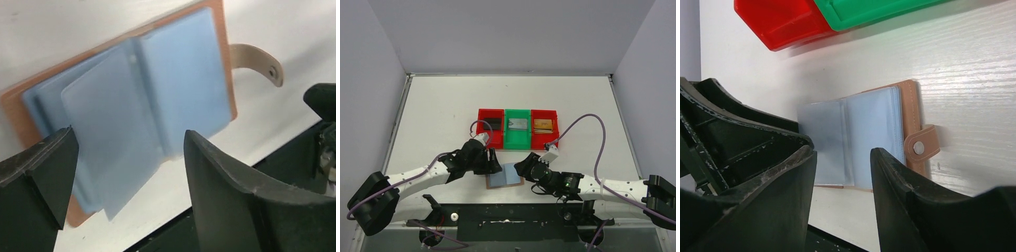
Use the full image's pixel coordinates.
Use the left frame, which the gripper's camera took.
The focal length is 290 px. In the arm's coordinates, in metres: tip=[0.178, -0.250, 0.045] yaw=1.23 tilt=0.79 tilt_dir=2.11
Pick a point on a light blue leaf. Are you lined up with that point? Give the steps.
Light blue leaf: pixel (112, 132)
Going straight down, the gripper lands at: (102, 114)
Gap right in the picture ≈ 0.007 m
Gap up in the picture ≈ -0.014 m
Picture right, in the arm's axes = (cos(yaw), sin(yaw)) = (cos(1.23), sin(1.23)) = (0.334, 0.942)
Picture up, in the arm's axes = (-sin(yaw), cos(yaw)) = (-0.942, 0.334)
Move = gap right × picture right + gap up × picture up = 0.007 × (0.334, 0.942) + (-0.014) × (-0.942, 0.334) = (0.016, 0.002) m
Target = tip + move = (0.178, -0.250) + (0.016, 0.002) = (0.194, -0.248) m
Distance to move = √(0.016² + 0.002²) = 0.016 m
Lined up (within 0.02 m)? 0.016 < 0.02, so yes
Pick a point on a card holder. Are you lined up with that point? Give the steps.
Card holder: pixel (152, 86)
Going straight down, the gripper lands at: (102, 114)
Gap right in the picture ≈ 0.037 m
Gap up in the picture ≈ 0.012 m
Picture right, in the arm's axes = (cos(yaw), sin(yaw)) = (cos(1.23), sin(1.23)) = (0.334, 0.942)
Picture up, in the arm's axes = (-sin(yaw), cos(yaw)) = (-0.942, 0.334)
Move = gap right × picture right + gap up × picture up = 0.037 × (0.334, 0.942) + 0.012 × (-0.942, 0.334) = (0.001, 0.039) m
Target = tip + move = (0.178, -0.250) + (0.001, 0.039) = (0.179, -0.211) m
Distance to move = √(0.001² + 0.039²) = 0.039 m
Lined up (within 0.02 m)? 0.039 ≥ 0.02, so no
